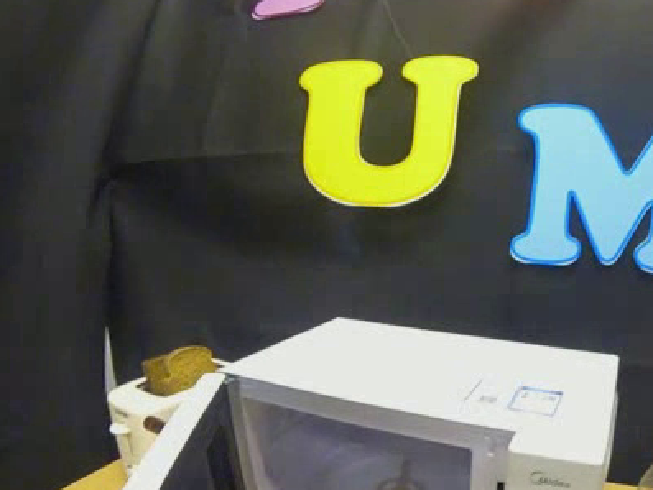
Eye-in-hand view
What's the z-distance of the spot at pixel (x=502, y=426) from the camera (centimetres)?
Roughly 38.8 centimetres.
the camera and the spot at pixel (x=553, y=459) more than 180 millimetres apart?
Yep.
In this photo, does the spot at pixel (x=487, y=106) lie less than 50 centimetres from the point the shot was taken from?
Nope.
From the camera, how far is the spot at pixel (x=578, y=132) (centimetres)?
Roughly 75.3 centimetres.
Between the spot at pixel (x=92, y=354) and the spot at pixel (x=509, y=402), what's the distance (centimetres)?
Roughly 94.3 centimetres.
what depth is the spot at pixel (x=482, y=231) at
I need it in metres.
Roughly 0.824 metres.
